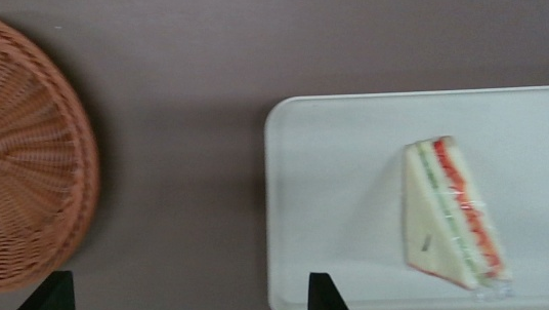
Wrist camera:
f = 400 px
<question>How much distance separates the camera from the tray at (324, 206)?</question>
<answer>0.437 meters</answer>
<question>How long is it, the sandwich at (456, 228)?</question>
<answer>0.144 meters</answer>
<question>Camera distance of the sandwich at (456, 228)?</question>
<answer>0.362 meters</answer>
